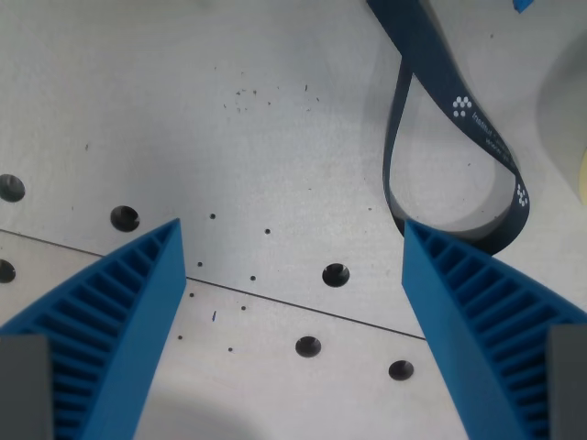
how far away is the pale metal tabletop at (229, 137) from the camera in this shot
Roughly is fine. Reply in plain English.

Depth: 13in.

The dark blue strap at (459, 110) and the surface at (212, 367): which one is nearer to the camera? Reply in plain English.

the dark blue strap at (459, 110)

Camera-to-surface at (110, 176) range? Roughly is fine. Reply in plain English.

The surface at (110, 176) sits about 13in away.

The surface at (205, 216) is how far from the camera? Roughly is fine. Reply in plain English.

13in.

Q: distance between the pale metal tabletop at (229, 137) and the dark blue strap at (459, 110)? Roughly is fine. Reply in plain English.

My estimate is 5in.

